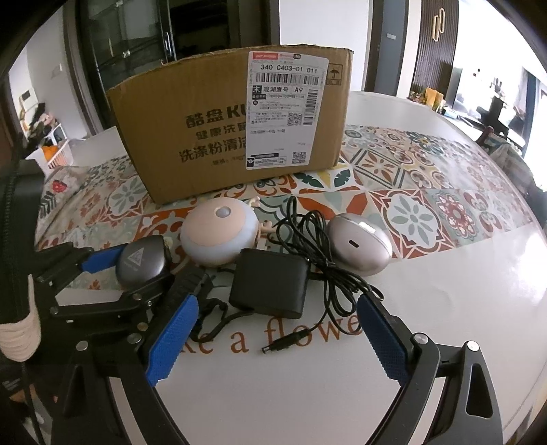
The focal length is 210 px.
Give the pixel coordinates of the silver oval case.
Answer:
(359, 245)

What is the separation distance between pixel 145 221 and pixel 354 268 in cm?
23.1

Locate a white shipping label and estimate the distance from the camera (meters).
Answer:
[287,110], 0.178 meters

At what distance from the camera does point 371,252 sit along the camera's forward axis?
155 millimetres

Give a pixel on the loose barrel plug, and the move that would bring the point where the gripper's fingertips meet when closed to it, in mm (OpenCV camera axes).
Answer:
[277, 342], offset (0, 40, 9)

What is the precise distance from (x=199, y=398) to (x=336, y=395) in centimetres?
10.2

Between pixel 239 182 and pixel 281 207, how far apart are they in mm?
58

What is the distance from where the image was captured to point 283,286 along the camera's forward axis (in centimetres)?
14.2

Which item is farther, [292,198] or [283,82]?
[292,198]

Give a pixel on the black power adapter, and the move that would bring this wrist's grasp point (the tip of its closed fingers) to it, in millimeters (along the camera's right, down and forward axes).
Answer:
(270, 284), offset (-5, -3, 13)

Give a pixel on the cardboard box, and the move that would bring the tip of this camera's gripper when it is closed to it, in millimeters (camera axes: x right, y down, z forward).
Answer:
(219, 137), offset (-56, -131, 54)

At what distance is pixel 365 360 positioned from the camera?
130 millimetres

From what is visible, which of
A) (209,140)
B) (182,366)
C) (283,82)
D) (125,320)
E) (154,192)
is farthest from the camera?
(154,192)

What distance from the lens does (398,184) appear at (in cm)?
24.7

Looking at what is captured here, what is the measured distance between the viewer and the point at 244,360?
135mm

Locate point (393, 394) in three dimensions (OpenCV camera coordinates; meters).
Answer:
(0.091, 0.123, 0.109)

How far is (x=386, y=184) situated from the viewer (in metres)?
0.246

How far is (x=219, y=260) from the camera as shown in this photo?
16.4 centimetres

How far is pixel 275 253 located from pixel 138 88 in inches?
7.23

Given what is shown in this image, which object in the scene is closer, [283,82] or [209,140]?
[283,82]

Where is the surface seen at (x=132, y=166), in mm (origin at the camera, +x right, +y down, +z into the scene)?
(-259, -123, 299)

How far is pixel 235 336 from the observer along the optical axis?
146 millimetres
